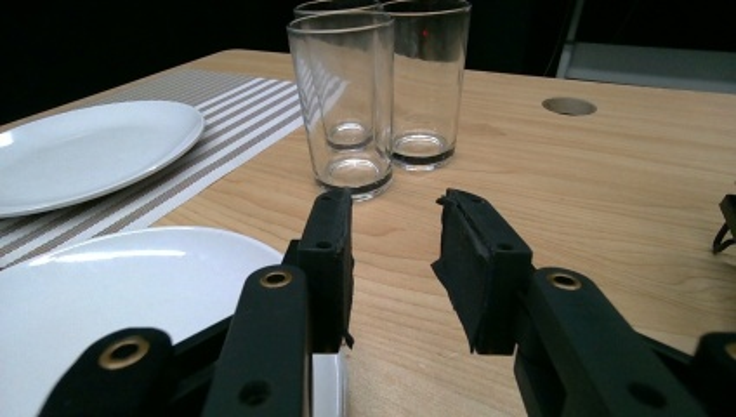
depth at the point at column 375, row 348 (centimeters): 16.7
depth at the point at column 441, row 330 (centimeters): 17.3
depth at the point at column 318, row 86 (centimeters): 21.3
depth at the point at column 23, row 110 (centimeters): 99.5
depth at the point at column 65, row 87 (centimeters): 105.7
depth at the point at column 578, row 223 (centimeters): 22.8
